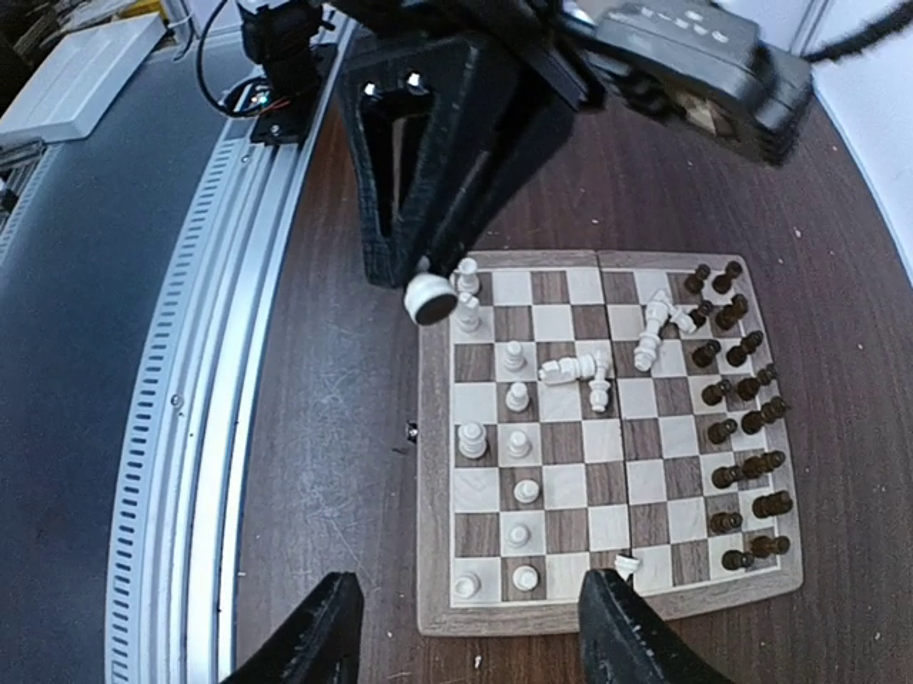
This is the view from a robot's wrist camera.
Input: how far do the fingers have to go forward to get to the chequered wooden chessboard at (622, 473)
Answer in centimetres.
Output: About 19 cm.
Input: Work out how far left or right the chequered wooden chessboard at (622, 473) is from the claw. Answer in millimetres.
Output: 107 mm to the right.
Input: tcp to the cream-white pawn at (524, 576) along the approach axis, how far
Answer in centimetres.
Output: About 14 cm.
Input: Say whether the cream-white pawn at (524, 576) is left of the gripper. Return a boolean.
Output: False
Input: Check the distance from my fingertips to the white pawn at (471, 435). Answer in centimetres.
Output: About 23 cm.
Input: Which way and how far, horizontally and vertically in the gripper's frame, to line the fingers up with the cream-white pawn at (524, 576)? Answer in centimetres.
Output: 4 cm to the right, 17 cm down.
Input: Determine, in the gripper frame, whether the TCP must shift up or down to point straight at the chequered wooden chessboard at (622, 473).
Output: Down.
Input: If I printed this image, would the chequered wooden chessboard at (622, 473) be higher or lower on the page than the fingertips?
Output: Higher.
